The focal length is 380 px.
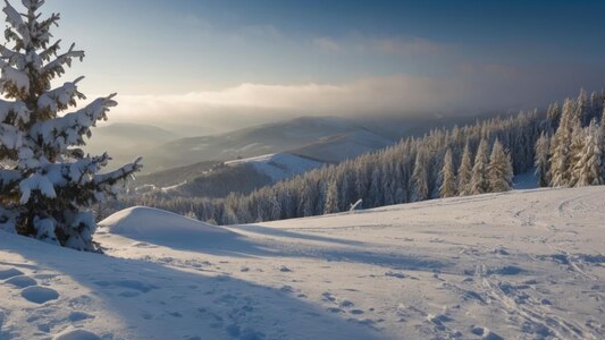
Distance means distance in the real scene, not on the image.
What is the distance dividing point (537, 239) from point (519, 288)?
6.45 meters

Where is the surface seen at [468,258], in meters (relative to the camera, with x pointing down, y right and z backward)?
(2.49, 4.64, -10.59)

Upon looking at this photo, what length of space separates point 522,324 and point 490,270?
3641 millimetres

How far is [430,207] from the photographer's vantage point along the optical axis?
27.5 meters

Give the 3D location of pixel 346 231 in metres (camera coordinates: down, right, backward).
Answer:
(2.88, 2.08, -17.75)

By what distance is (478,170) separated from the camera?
58.5 m

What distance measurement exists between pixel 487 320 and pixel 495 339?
2.33ft

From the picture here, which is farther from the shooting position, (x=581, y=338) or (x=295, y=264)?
(x=295, y=264)

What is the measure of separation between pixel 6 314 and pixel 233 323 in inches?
106

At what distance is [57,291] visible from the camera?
5.56 meters

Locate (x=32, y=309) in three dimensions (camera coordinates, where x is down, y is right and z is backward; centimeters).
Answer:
(176, -339, -491)

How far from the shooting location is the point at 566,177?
5182 centimetres

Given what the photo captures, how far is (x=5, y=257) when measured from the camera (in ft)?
23.6

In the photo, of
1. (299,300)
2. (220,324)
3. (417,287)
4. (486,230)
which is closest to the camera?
(220,324)

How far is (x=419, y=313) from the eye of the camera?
20.1 ft

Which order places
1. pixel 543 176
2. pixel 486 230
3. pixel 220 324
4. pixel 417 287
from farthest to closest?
pixel 543 176 > pixel 486 230 > pixel 417 287 > pixel 220 324

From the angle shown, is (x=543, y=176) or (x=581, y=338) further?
(x=543, y=176)

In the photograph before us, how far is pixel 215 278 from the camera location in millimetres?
7653

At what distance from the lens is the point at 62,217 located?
435 inches

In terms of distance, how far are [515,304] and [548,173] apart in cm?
6421

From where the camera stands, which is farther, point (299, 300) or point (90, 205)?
point (90, 205)

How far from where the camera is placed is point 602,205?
2052 centimetres

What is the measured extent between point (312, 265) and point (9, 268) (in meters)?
6.21
